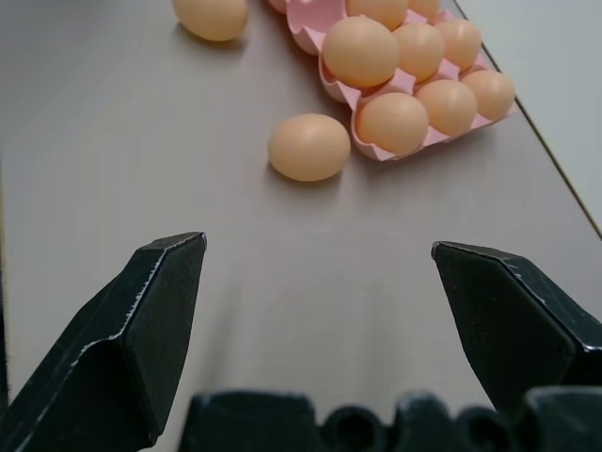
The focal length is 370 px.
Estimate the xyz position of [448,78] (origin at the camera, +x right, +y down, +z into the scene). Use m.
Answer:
(0.105, -0.102, 0.256)

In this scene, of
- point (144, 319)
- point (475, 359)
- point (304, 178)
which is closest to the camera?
point (144, 319)

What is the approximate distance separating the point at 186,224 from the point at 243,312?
2.12 inches

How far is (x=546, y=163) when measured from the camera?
0.292m

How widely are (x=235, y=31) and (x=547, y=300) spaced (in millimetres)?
237

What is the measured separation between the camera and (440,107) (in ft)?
0.766

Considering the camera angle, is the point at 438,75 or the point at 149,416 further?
the point at 438,75

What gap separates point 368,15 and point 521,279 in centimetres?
24.5

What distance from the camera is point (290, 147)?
203 mm

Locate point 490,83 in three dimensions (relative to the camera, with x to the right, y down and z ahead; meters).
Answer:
(0.133, -0.098, 0.254)

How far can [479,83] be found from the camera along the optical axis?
255 millimetres

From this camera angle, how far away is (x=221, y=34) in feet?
0.770

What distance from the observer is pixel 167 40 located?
0.794ft

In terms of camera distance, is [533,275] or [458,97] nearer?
[533,275]

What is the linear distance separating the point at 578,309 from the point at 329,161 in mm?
154

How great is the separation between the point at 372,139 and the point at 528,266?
0.161 meters

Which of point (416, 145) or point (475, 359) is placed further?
point (416, 145)

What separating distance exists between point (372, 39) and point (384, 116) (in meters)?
0.048

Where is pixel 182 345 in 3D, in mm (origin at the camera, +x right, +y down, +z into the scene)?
(-25, 26, 81)

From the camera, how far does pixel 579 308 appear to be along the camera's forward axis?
6.2cm

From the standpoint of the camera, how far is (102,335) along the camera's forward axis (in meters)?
0.056

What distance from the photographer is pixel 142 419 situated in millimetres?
64

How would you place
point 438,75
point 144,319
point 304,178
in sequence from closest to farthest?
point 144,319
point 304,178
point 438,75
